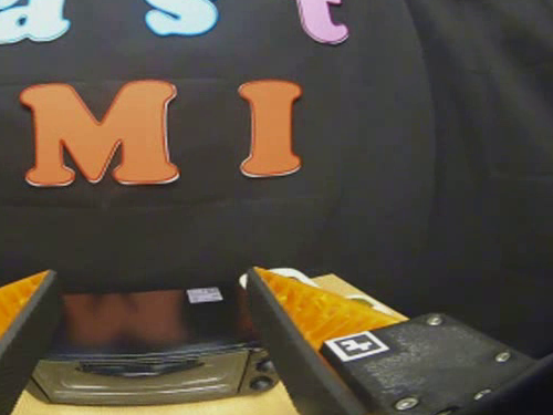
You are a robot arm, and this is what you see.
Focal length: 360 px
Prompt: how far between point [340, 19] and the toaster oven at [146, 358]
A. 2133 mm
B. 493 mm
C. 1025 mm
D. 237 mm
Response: C.

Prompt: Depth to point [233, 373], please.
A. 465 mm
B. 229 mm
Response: A.

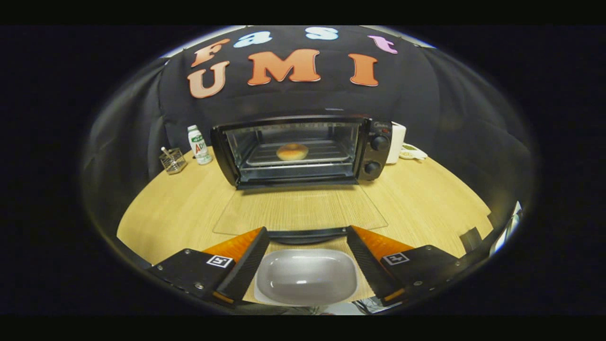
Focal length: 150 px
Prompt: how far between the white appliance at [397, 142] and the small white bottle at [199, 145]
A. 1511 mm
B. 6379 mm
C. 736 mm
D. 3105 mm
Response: C.

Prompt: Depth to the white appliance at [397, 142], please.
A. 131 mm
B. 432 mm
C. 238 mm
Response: B.

